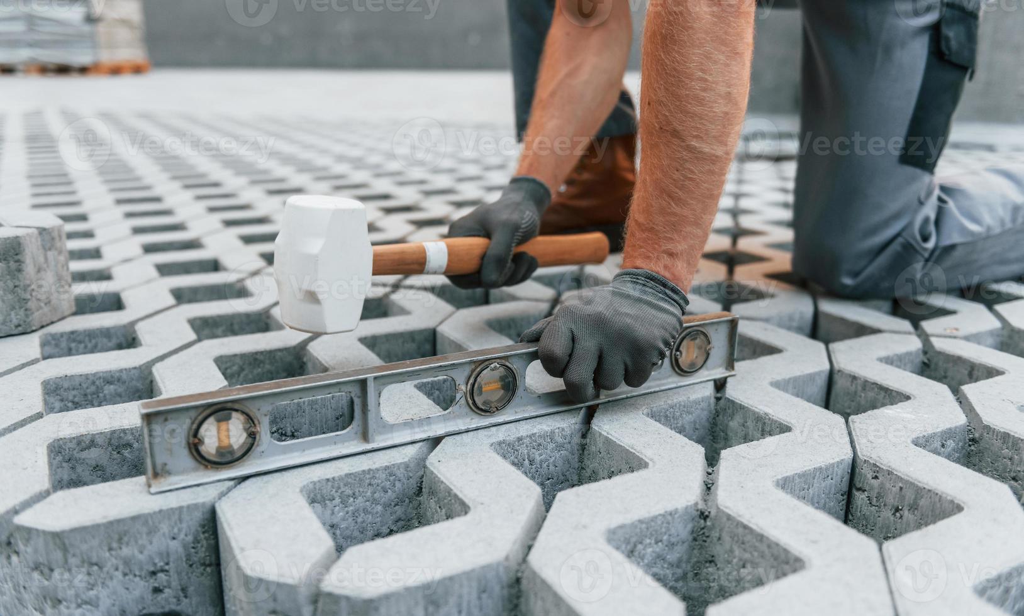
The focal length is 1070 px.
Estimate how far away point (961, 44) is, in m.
1.34
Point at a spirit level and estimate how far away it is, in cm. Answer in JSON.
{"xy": [363, 407], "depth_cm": 96.1}
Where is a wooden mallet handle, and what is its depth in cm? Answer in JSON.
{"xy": [476, 249], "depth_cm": 123.0}
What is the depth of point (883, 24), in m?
1.31
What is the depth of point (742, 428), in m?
1.08
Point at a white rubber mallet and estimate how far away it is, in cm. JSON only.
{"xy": [350, 259], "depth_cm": 101.7}
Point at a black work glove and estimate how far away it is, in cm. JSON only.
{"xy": [611, 332], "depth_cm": 101.6}
